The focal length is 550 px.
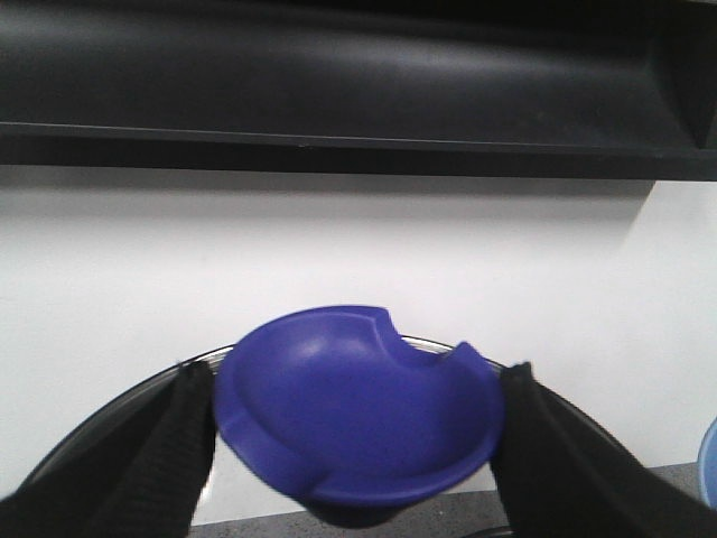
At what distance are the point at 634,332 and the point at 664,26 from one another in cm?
25.6

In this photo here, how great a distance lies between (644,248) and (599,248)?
0.04m

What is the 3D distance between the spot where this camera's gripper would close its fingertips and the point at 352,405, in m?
0.006

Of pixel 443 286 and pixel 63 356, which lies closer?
pixel 63 356

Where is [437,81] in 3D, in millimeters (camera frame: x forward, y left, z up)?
(377, -53, 113)

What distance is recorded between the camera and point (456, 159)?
352 millimetres

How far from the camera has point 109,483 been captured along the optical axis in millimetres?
68

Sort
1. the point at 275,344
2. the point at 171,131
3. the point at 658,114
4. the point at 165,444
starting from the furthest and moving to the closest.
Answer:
the point at 658,114 → the point at 171,131 → the point at 275,344 → the point at 165,444

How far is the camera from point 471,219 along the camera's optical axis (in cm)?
44.0

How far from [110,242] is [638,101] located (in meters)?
0.39

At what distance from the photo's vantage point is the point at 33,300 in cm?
37.7

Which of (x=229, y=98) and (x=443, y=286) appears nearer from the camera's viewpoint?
(x=229, y=98)

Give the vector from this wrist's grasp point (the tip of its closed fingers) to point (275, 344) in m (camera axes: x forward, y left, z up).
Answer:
(0.011, 0.019, 0.010)

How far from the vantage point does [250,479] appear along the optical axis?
0.46 m

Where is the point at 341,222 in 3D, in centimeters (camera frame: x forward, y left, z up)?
(41.5, 1.4, 1.8)

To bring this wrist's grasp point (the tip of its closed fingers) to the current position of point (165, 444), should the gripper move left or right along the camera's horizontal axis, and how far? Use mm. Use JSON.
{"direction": "left", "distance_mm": 28}

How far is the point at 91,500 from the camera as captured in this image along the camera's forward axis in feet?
0.21

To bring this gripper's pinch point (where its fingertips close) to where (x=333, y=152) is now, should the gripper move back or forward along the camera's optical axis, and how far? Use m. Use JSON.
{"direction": "forward", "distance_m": 0.213}

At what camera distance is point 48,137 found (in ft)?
0.95

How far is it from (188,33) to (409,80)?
144mm

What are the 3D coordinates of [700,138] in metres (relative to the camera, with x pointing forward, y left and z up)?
(0.389, -0.238, 0.075)

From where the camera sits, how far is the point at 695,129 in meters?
0.39

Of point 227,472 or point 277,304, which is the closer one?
point 277,304

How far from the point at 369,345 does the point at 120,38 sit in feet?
0.96

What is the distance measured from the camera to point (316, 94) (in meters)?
0.35

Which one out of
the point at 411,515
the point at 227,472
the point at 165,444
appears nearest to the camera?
the point at 165,444

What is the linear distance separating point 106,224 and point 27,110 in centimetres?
8.7
